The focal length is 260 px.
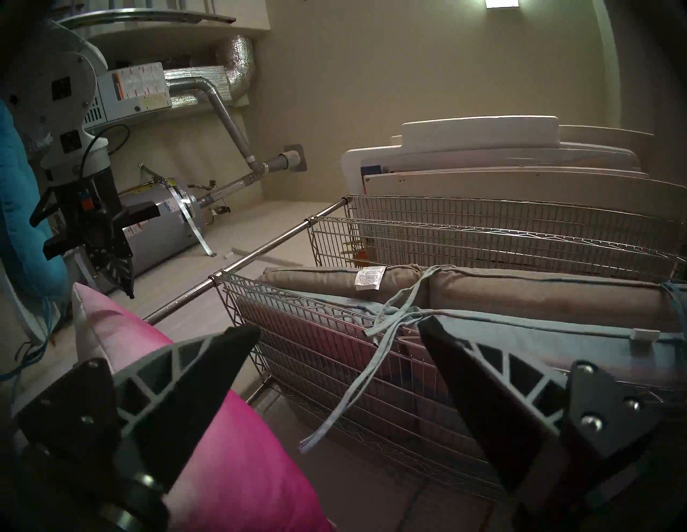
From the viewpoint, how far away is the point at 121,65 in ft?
5.298

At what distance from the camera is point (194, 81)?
183.7 centimetres

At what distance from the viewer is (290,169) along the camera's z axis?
2.877 metres

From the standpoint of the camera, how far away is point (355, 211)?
1.109 metres

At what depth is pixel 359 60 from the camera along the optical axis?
1918 mm

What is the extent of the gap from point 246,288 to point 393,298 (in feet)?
1.105

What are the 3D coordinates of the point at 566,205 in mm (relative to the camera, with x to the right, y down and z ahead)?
(618, -148, 622)

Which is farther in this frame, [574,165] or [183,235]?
[183,235]

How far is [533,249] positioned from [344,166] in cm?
77.8

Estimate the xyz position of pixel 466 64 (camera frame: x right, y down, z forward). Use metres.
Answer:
(0.847, -1.310, 1.538)

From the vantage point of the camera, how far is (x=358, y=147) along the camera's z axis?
2311 millimetres

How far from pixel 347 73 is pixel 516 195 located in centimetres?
193.3

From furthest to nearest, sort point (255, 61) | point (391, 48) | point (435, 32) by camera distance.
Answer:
point (255, 61)
point (391, 48)
point (435, 32)

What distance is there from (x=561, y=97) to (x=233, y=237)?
8.953ft

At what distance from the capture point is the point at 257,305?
625mm

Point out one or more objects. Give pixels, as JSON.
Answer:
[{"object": "cushion", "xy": [230, 464]}]

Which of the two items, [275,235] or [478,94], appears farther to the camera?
[275,235]

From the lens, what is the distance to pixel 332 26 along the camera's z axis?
1.878 meters
